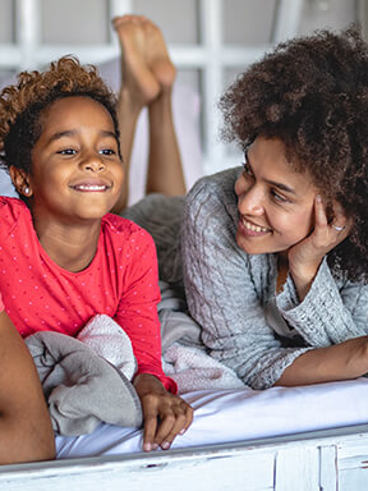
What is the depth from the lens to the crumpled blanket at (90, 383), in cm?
119.7
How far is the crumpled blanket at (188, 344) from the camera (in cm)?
152.7
